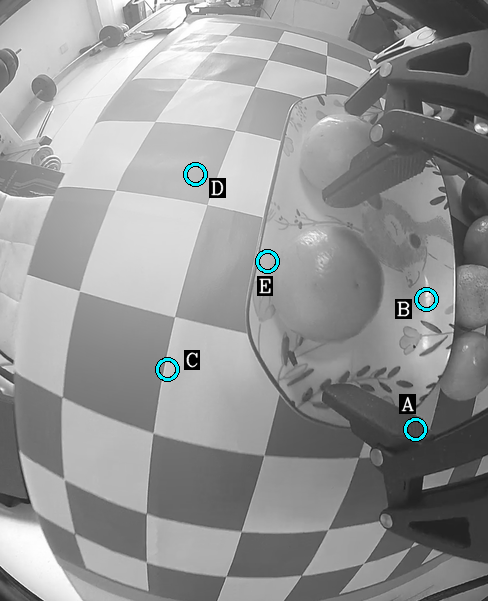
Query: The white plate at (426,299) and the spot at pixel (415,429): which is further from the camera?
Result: The white plate at (426,299)
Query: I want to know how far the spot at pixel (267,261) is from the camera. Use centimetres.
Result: 13.5 cm
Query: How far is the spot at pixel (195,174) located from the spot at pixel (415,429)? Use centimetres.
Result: 19.6 cm
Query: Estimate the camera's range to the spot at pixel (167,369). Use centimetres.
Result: 14.6 cm
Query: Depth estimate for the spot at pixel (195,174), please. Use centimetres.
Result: 16.6 cm
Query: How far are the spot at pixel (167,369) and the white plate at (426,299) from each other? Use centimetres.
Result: 19.3 cm
